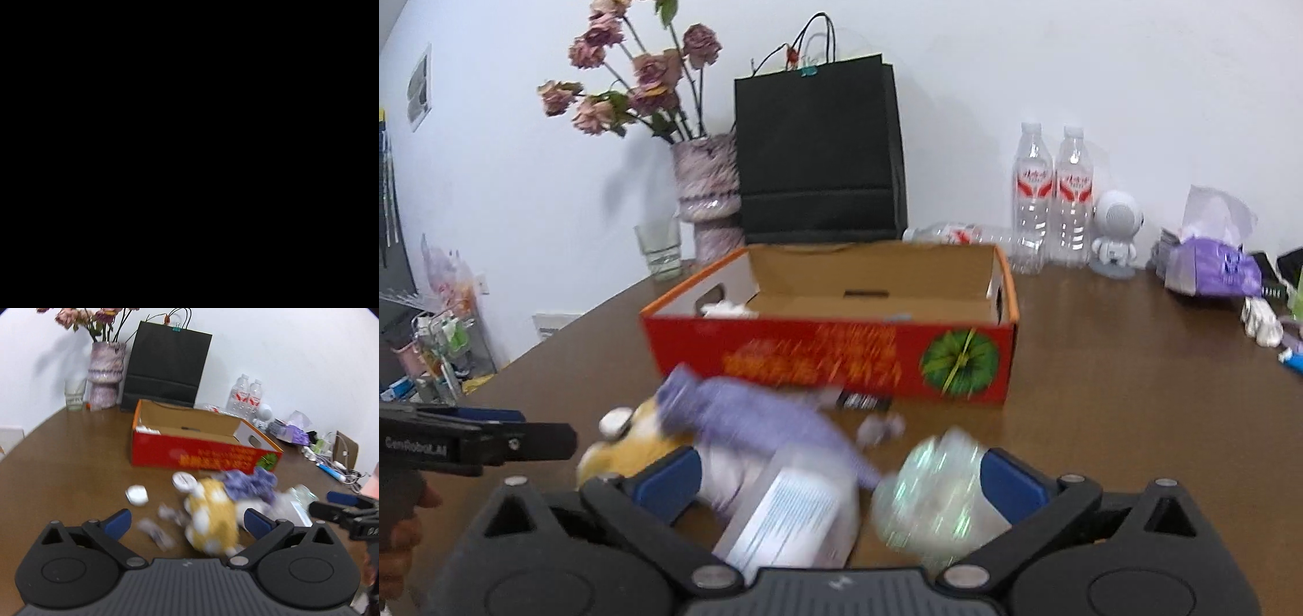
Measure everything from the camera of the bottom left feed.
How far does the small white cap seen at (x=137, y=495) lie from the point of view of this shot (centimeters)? ~24.2 cm
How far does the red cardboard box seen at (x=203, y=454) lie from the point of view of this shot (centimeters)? ~32.9 cm
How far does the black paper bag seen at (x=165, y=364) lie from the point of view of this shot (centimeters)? ~51.8 cm
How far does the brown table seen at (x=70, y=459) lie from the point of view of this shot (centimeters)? ~28.3 cm
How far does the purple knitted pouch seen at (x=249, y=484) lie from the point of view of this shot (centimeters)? ~20.2 cm
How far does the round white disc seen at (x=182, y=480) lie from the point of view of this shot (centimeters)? ~30.1 cm
